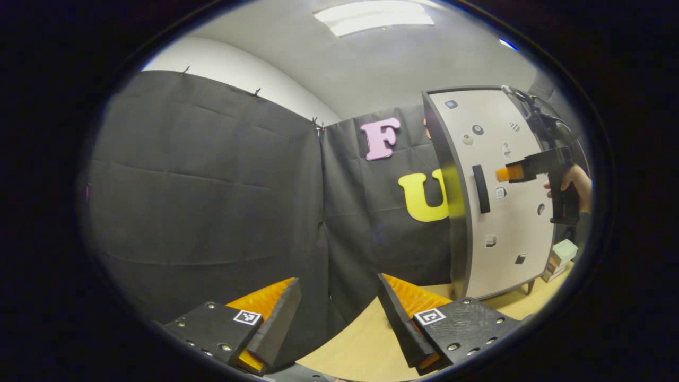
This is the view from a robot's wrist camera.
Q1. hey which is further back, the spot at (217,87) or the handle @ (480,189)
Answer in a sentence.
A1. When the spot at (217,87) and the handle @ (480,189) are compared by camera distance, the farther is the spot at (217,87).

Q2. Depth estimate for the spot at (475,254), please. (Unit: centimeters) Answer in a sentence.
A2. By my estimate, the spot at (475,254) is 34.6 centimetres from the camera.

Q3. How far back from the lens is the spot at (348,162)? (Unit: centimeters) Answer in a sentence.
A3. The camera's distance to the spot at (348,162) comes out to 114.1 centimetres.

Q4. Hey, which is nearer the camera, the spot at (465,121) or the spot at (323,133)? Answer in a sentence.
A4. Between the spot at (323,133) and the spot at (465,121), the nearer to the camera turns out to be the spot at (465,121).

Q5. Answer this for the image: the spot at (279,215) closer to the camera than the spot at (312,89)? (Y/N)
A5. Y

